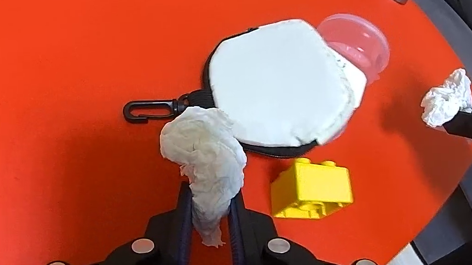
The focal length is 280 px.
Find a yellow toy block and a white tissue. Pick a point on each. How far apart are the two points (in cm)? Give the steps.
Yellow toy block: pixel (308, 189), depth ≈ 12.3 cm
White tissue: pixel (198, 140), depth ≈ 11.1 cm
Difference across the image ≈ 5.5 cm
Depth difference = 12.3 - 11.1 = 1.2 cm
Straight-line distance = √(difference across the image² + depth difference²) = √(5.5² + 1.2²) = 5.6 cm
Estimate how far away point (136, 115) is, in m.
0.158
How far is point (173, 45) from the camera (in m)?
0.191
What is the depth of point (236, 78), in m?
0.159
